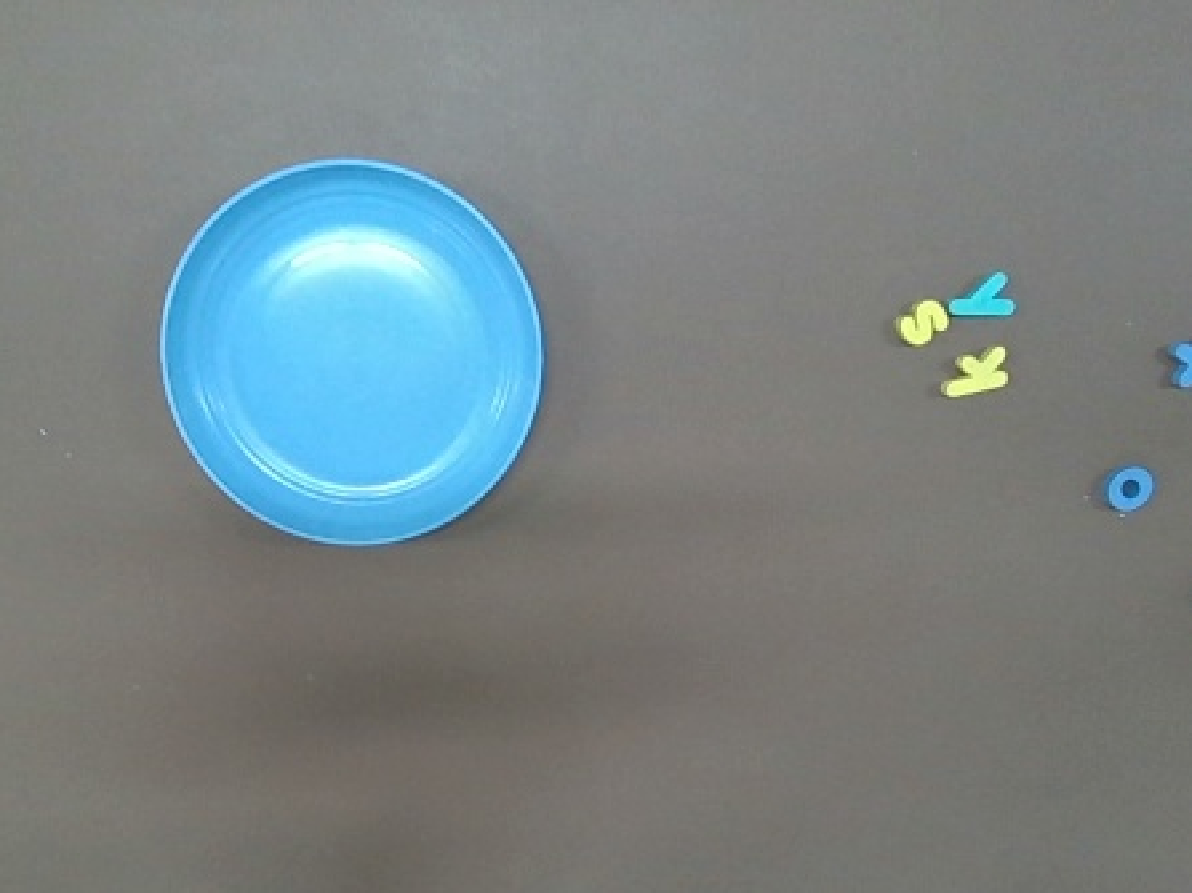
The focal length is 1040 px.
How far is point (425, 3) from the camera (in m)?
0.507
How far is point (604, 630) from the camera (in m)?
0.602
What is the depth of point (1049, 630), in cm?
60.5
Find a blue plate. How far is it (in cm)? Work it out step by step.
Location: (348, 321)
Opposite edges: (352, 161), (352, 542)
Size in the image = 542 - 161 = 381 px
Actual size ~ 19.6 cm
Distance from the camera = focal length * actual size / size in the image = 1040 * 19.6 / 381 = 53.5 cm
